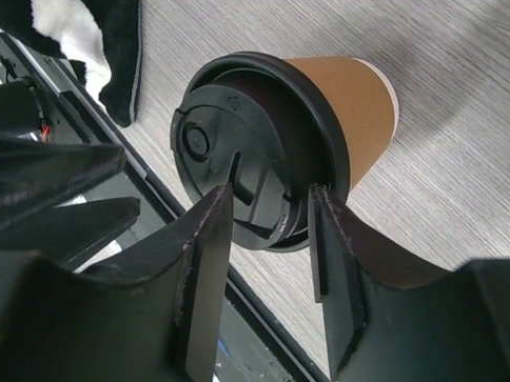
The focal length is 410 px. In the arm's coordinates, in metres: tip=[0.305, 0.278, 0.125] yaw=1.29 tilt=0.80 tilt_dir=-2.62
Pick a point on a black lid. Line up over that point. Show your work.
Black lid: at (254, 126)
Where the gripper would land: (277, 192)
Error right in the picture ≈ -0.012 m
Error up in the picture ≈ 0.024 m
Picture right, in the arm's axes = (cos(yaw), sin(yaw)) = (cos(1.29), sin(1.29)) = (0.277, 0.961)
Picture up, in the arm's axes = (-sin(yaw), cos(yaw)) = (-0.961, 0.277)
Move = error right × picture right + error up × picture up = -0.012 × (0.277, 0.961) + 0.024 × (-0.961, 0.277) = (-0.026, -0.005) m
Goal = tip + move = (0.305, 0.278) + (-0.026, -0.005) = (0.279, 0.273) m
Length of the move = √((-0.026)² + (-0.005)²) = 0.026 m
Lined up already (within 0.02 m)? 0.026 ≥ 0.02, so no
